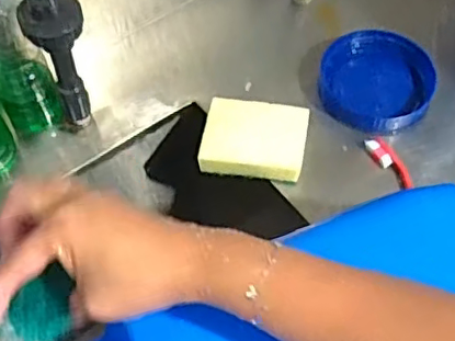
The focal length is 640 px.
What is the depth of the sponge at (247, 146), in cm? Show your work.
Edge pixels: (202, 134), (305, 147)
Real size ≈ 10.5 cm
Size in the image = √((305 − 202)² + (147 − 134)²) = 104 px
Distance from the camera = focal length × real size ÷ size in the image = 640 × 10.5 ÷ 104 = 64.6 cm
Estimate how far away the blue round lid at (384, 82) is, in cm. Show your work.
Edge pixels: (317, 82), (437, 82)
Real size ≈ 13.1 cm
Size in the image = 437 − 317 = 120 px
Distance from the camera = focal length × real size ÷ size in the image = 640 × 13.1 ÷ 120 = 69.9 cm
